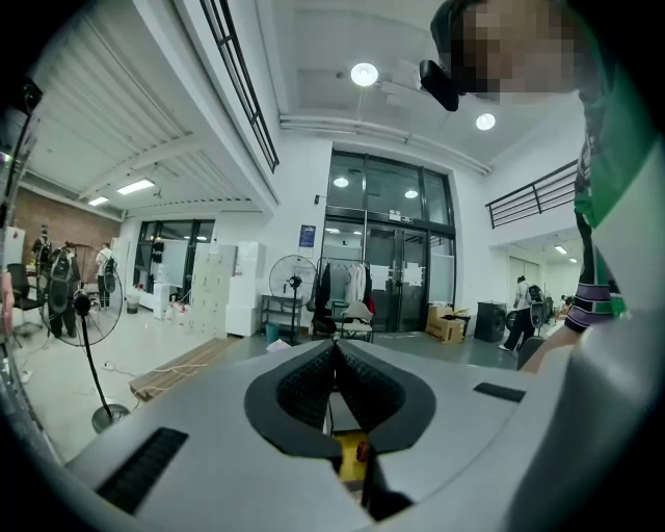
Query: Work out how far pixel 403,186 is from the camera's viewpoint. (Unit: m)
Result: Roughly 3.97 m.
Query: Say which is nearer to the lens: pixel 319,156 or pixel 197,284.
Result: Pixel 197,284.
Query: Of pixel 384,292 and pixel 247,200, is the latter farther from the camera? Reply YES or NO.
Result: NO.
